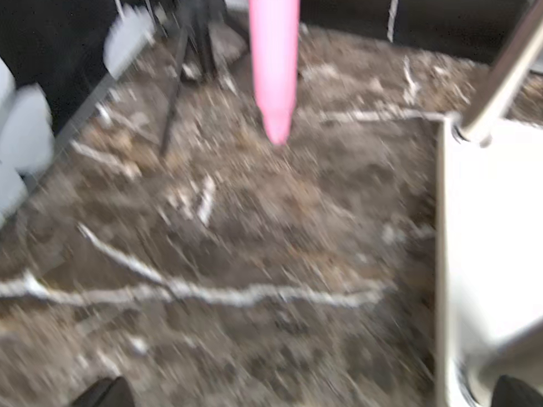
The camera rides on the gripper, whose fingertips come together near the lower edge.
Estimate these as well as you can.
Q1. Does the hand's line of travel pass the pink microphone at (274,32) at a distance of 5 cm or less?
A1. no

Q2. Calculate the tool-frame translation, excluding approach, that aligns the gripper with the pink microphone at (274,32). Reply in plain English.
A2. To center the pink microphone at (274,32) on the tool axis, the gripper moves 2.3 cm to the left and 6.0 cm up.

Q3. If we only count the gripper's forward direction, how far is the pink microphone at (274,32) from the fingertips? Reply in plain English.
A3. Counting only the direction the gripper points, the pink microphone at (274,32) is ahead of the jaw tips by 19.5 cm.

